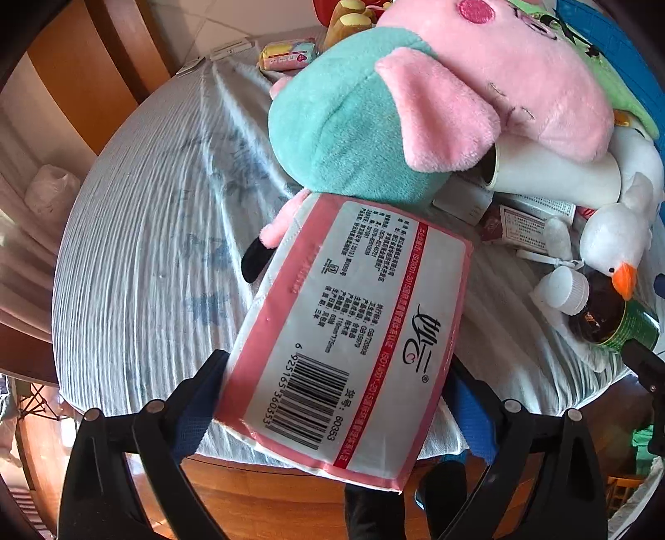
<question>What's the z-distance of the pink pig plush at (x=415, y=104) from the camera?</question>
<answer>roughly 73 mm</answer>
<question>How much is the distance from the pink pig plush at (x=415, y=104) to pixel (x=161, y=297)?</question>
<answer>roughly 193 mm</answer>
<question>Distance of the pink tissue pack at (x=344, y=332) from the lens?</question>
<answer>roughly 85 mm</answer>
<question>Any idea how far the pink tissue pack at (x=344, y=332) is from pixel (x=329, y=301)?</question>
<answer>roughly 12 mm</answer>
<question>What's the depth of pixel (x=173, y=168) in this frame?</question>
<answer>roughly 209 mm</answer>
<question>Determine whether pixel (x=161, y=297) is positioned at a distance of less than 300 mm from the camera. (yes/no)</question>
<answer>yes</answer>
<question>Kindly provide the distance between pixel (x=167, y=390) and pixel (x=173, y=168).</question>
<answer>roughly 209 mm</answer>
